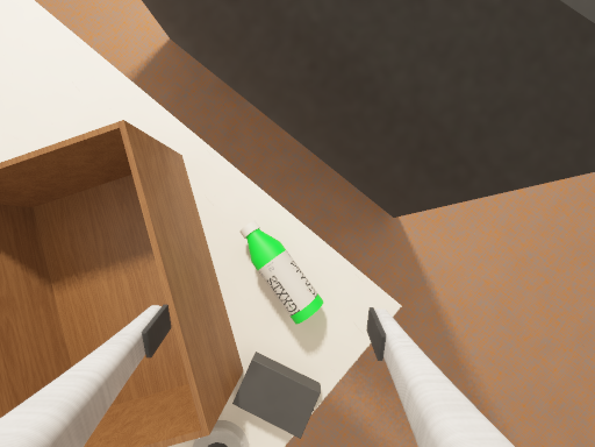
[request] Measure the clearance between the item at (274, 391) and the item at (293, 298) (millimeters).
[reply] 79
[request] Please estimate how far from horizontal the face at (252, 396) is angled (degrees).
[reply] 0
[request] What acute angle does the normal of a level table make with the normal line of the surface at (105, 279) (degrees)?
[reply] 0
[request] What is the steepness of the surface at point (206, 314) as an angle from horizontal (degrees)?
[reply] 90
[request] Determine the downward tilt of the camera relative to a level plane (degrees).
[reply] 85
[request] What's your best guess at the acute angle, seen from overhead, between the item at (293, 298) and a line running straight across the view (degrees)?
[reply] 53
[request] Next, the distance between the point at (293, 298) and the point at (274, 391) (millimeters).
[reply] 152
